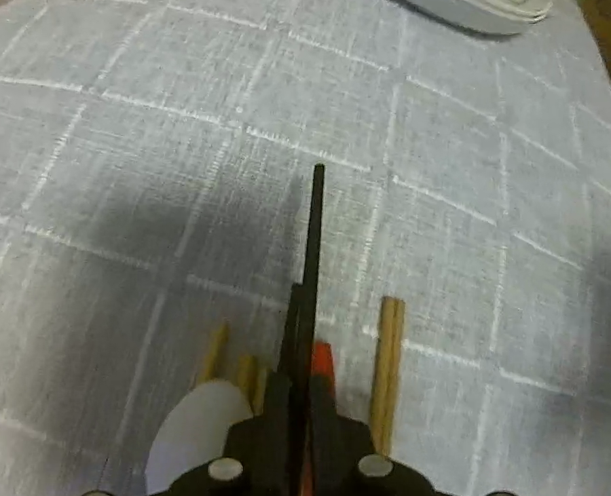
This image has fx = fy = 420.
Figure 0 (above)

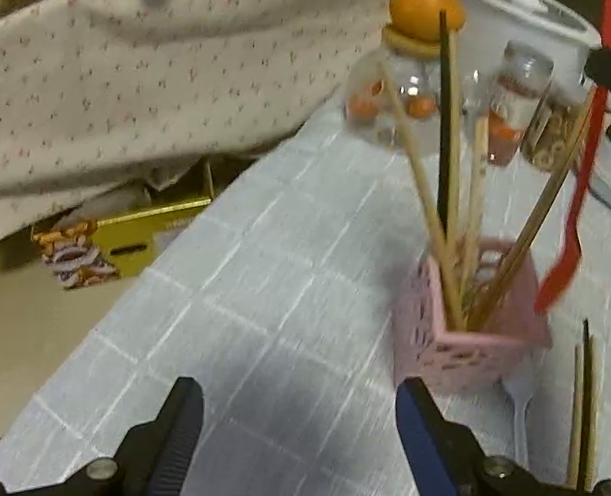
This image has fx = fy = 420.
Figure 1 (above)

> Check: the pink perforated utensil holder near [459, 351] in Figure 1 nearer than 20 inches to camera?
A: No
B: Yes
B
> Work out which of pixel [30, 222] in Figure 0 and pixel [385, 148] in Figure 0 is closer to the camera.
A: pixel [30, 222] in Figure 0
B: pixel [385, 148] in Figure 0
A
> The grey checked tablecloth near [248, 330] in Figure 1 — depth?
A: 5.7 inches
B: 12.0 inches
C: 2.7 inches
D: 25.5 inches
B
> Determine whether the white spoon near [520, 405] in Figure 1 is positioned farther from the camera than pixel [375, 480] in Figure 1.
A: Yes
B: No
A
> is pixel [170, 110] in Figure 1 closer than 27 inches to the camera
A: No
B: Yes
B
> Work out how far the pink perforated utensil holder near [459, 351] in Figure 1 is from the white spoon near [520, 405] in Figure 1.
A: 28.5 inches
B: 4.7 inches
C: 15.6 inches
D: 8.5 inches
B
